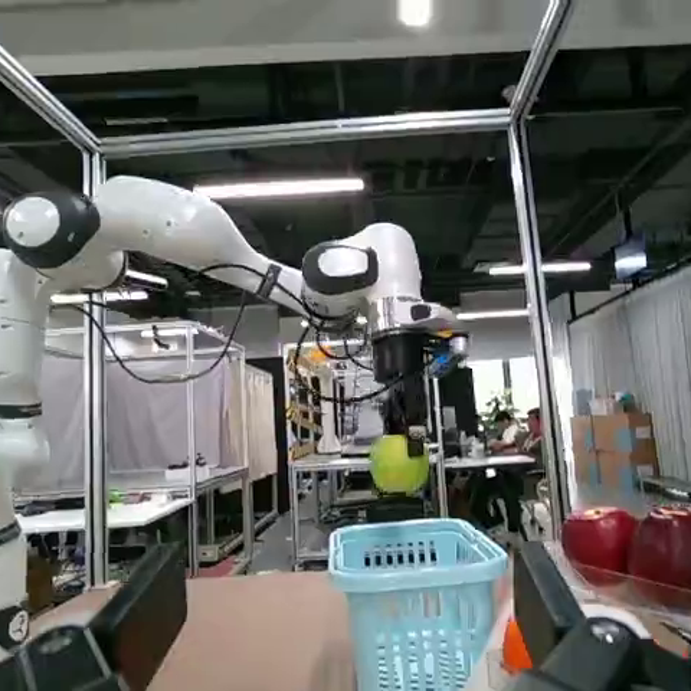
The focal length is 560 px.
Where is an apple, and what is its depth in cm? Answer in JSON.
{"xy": [595, 533], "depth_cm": 53.9}
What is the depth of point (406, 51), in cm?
248.3
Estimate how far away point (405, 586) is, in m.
0.643
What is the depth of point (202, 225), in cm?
68.1
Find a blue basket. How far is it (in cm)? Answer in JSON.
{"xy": [416, 579], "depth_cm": 64.5}
